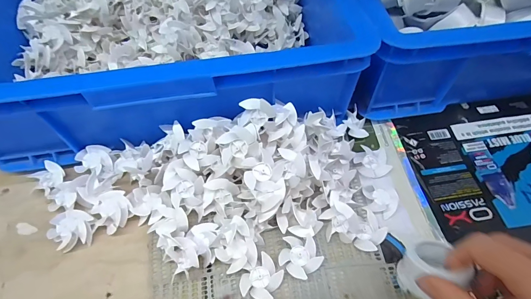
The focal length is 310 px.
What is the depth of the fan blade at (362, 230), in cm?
30.3
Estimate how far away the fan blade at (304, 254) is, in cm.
29.0
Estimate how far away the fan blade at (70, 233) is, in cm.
30.3
